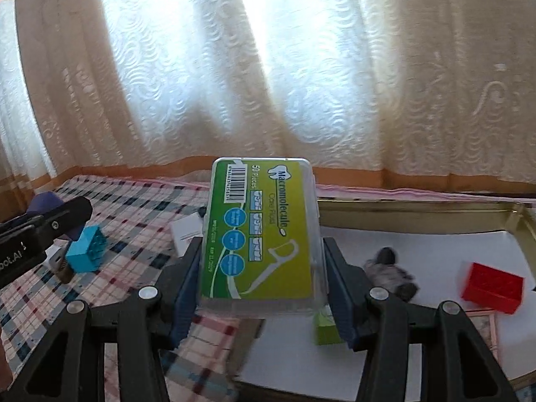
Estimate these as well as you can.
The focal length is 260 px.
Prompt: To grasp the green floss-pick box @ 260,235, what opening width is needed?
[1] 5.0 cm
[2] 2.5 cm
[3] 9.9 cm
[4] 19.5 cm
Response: [1] 5.0 cm

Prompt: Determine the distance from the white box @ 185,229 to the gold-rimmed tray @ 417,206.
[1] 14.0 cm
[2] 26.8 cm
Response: [2] 26.8 cm

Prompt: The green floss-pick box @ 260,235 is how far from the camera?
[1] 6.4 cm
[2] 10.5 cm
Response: [2] 10.5 cm

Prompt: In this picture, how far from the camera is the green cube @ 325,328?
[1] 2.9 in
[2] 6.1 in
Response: [2] 6.1 in

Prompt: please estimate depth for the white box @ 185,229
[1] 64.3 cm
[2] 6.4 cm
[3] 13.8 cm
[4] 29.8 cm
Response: [4] 29.8 cm

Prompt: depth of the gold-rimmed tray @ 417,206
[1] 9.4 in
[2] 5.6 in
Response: [1] 9.4 in

